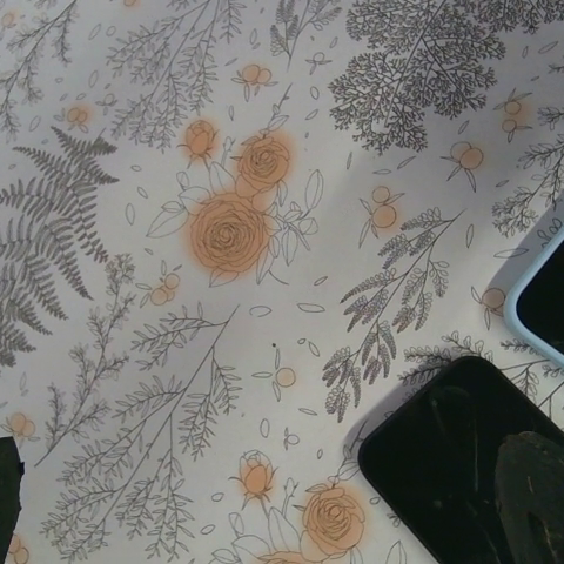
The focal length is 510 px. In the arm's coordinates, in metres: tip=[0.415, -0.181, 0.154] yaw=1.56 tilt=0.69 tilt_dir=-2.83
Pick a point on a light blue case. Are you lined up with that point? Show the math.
Light blue case: at (543, 347)
Spot straight below the gripper: (338, 420)
Gap right in the picture ≈ 0.085 m
Gap up in the picture ≈ 0.030 m
Picture right, in the arm's axes = (cos(yaw), sin(yaw)) = (cos(1.56), sin(1.56)) = (0.011, 1.000)
Picture up, in the arm's axes = (-sin(yaw), cos(yaw)) = (-1.000, 0.011)
Move = gap right × picture right + gap up × picture up = 0.085 × (0.011, 1.000) + 0.030 × (-1.000, 0.011) = (-0.029, 0.085) m
New position = tip + move = (0.415, -0.181) + (-0.029, 0.085) = (0.386, -0.096) m
Distance to move = √((-0.029)² + 0.085²) = 0.090 m
Lined up (within 0.02 m)? 0.090 ≥ 0.02, so no
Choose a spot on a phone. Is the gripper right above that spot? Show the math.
Phone: at (429, 451)
Spot straight below the gripper: (338, 420)
Gap right in the picture ≈ 0.037 m
Gap up in the picture ≈ -0.012 m
Picture right, in the arm's axes = (cos(yaw), sin(yaw)) = (cos(1.56), sin(1.56)) = (0.011, 1.000)
Picture up, in the arm's axes = (-sin(yaw), cos(yaw)) = (-1.000, 0.011)
Move = gap right × picture right + gap up × picture up = 0.037 × (0.011, 1.000) + (-0.012) × (-1.000, 0.011) = (0.012, 0.037) m
New position = tip + move = (0.415, -0.181) + (0.012, 0.037) = (0.427, -0.144) m
Distance to move = √(0.012² + 0.037²) = 0.039 m
Lined up (within 0.02 m)? 0.039 ≥ 0.02, so no
